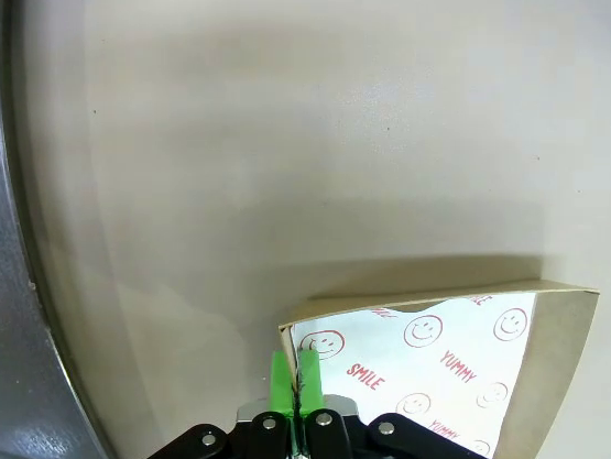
the empty paper-lined cardboard box at x=443, y=352 z distance from camera: 6.6 inches.
distance camera to the spot at pixel x=439, y=315: 6.3 inches.
the spot at pixel x=104, y=423 depth from viewpoint: 7.0 inches.
camera depth of the spot at pixel x=77, y=264: 5.8 inches.
point-to-point distance the spot at pixel x=439, y=315–the empty paper-lined cardboard box at x=443, y=352: 0.8 inches.
